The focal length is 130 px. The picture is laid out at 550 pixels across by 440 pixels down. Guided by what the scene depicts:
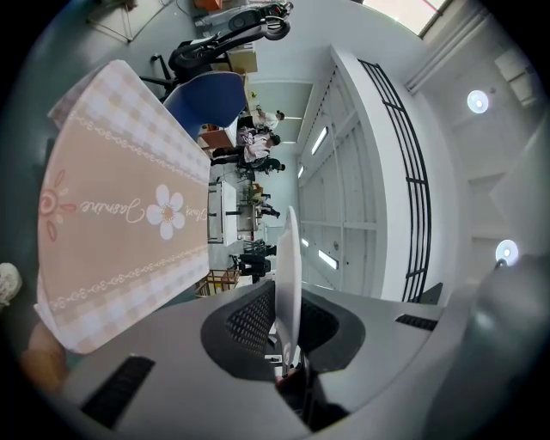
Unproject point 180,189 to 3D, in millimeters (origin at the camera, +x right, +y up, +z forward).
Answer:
(-356, 110, 413)

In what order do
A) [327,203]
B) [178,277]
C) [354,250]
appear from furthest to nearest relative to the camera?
[327,203] > [354,250] > [178,277]

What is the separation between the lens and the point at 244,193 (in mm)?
4754

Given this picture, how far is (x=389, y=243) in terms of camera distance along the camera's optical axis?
4.086 ft

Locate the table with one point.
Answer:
(111, 198)

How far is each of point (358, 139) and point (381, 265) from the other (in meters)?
2.112

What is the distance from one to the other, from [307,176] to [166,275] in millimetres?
4944

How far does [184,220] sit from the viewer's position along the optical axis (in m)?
0.437

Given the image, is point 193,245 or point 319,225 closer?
point 193,245

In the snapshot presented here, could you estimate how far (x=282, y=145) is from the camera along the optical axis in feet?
15.432

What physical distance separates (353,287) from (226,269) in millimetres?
2872

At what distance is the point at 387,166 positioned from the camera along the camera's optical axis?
1.248 meters

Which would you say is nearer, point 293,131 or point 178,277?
point 178,277

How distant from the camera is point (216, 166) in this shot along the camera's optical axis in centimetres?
258.3

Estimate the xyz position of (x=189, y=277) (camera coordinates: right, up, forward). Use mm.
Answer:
(-340, -230, 431)

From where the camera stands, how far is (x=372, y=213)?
70.78 inches

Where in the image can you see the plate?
[287, 275]

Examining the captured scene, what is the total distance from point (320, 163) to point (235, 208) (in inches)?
124.79

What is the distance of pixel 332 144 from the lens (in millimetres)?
2744
